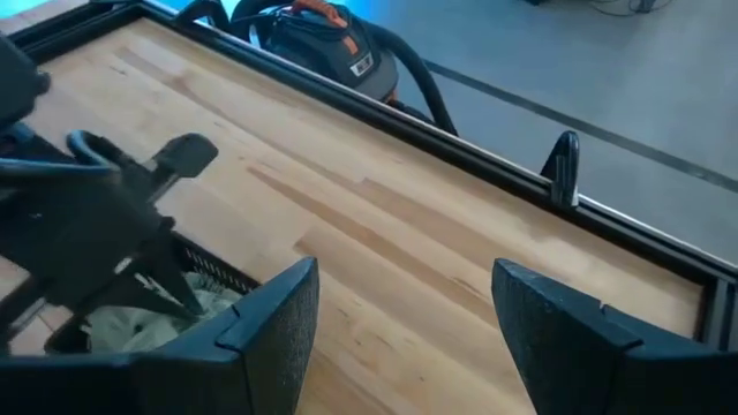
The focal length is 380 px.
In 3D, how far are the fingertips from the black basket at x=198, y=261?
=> 25.3cm
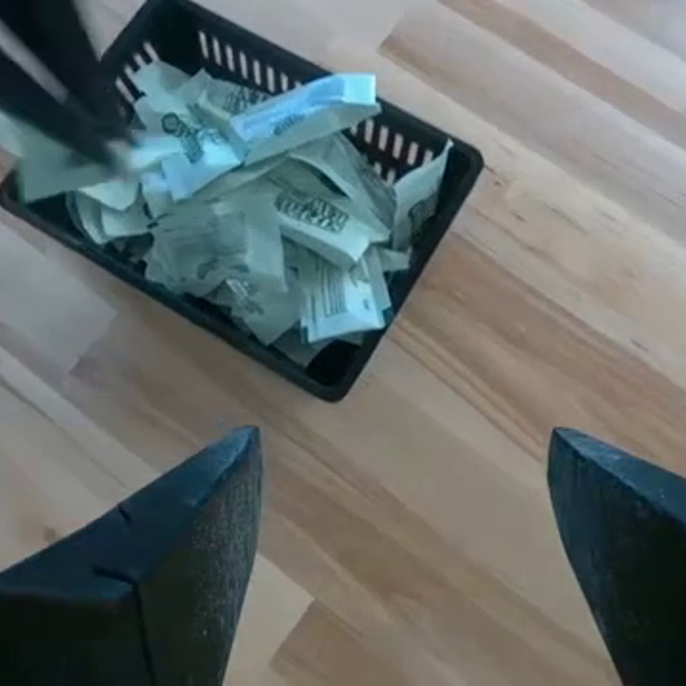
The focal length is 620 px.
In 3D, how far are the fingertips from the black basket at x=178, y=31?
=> 23.3cm
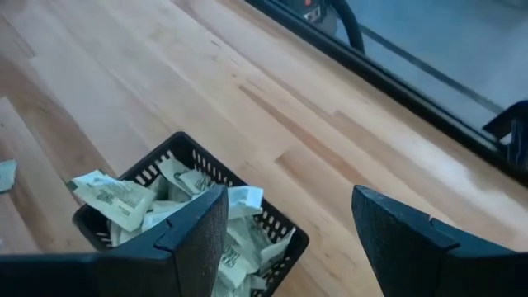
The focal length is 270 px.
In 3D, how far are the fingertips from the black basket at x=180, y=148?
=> 17.8cm
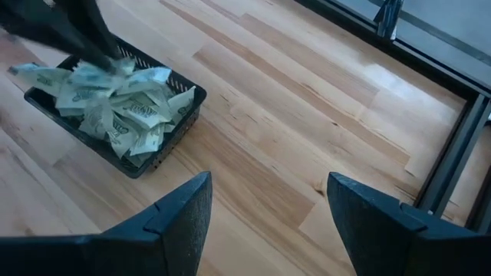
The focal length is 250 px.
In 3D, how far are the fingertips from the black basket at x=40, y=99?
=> 27.8cm
